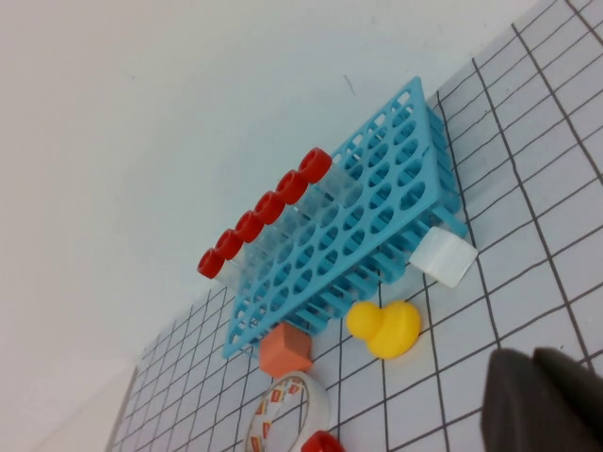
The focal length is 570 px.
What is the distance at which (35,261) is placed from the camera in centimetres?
86.9

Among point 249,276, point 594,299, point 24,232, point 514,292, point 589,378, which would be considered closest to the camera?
point 589,378

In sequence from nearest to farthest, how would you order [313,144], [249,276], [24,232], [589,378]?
[589,378] → [249,276] → [313,144] → [24,232]

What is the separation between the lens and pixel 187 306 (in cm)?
91.4

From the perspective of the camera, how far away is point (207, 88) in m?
0.659

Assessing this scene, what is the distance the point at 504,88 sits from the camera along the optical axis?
52.3 centimetres

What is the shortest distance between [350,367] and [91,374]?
74.3cm

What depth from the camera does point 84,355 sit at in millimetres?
1022

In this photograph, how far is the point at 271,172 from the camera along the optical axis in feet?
2.397

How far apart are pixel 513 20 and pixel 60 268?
704mm

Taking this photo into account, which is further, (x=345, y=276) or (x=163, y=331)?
(x=163, y=331)

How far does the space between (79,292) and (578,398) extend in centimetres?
90.7

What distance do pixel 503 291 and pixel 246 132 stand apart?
1.321 feet

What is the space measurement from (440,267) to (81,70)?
1.558 feet

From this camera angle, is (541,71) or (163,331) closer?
(541,71)

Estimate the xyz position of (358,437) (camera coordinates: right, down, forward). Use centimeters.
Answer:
(4.6, 14.8, 41.3)

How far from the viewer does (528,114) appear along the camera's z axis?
473 millimetres

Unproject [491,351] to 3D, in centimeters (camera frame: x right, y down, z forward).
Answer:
(12.5, 7.5, 36.4)

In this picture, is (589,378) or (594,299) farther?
(594,299)

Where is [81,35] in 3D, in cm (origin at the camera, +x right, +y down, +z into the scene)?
(-23.3, -21.7, 62.8)

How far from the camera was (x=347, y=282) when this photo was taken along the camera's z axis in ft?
1.612

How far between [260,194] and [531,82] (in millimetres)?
369

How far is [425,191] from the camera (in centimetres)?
42.7
